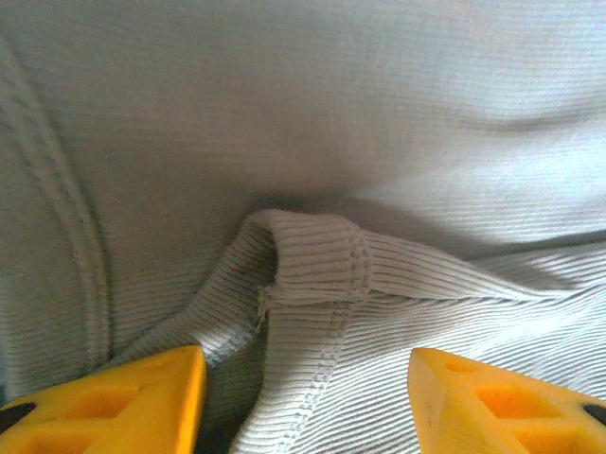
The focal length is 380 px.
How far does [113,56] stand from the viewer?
0.070 m

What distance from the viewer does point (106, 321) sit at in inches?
3.34

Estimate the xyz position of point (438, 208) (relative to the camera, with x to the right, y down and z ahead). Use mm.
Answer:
(38, -6, 103)

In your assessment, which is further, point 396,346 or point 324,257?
point 396,346

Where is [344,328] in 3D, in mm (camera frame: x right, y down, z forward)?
(11, 25, 94)

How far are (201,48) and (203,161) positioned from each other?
0.074ft

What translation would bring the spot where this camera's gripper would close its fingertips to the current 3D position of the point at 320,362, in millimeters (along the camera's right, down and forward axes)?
(3, -1, -1)

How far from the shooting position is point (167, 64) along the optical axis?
7.4 cm

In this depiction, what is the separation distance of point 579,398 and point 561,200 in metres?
0.068

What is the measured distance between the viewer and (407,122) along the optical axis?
0.301 feet

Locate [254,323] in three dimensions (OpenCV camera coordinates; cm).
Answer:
(-1.1, 2.3, 9.2)

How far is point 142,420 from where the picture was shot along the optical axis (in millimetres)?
60

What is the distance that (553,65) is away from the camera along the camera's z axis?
0.322ft

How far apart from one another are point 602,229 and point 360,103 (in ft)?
0.322

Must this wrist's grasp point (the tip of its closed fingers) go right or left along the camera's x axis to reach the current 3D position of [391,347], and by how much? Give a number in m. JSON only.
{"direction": "right", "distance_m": 0.024}

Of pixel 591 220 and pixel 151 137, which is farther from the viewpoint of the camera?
pixel 591 220

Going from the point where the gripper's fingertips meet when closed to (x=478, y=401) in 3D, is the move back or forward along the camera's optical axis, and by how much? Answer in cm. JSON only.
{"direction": "back", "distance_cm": 2.8}

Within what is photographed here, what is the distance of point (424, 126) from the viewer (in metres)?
0.093

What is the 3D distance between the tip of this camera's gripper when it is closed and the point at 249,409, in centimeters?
2.1

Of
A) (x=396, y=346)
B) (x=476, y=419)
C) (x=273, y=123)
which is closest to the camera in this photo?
(x=476, y=419)

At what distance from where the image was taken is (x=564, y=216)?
116 millimetres

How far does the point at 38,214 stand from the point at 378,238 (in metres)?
0.077

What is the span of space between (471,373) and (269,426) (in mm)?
50

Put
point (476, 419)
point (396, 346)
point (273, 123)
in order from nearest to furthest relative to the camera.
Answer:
1. point (476, 419)
2. point (273, 123)
3. point (396, 346)

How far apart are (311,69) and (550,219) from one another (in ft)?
0.291

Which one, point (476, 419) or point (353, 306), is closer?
point (476, 419)

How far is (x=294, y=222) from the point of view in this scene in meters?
0.085
